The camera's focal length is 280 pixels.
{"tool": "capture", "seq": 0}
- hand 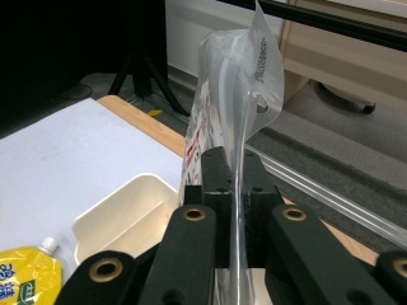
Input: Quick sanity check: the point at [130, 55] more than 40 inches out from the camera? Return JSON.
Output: {"result": true}
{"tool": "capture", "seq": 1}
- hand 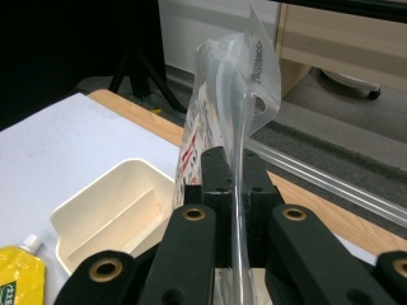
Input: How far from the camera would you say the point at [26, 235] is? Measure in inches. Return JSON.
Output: {"result_in": 15.1}
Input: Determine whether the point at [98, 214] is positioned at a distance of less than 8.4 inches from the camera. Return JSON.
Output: {"result": false}
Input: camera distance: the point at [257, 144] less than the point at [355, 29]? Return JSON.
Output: {"result": false}
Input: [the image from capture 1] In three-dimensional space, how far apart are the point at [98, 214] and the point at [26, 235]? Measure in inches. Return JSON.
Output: {"result_in": 4.9}
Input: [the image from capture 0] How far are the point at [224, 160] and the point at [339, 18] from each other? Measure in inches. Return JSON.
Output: {"result_in": 36.4}
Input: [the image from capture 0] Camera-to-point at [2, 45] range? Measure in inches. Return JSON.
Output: {"result_in": 48.8}
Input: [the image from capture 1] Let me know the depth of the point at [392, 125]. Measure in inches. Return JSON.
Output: {"result_in": 56.4}
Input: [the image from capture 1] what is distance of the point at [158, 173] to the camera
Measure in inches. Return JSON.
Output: {"result_in": 13.4}
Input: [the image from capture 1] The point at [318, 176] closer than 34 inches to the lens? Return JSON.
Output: {"result": false}
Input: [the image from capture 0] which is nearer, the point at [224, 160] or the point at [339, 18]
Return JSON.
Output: {"result": "point at [224, 160]"}
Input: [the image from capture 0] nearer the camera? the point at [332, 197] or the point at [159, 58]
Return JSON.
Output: {"result": "point at [332, 197]"}
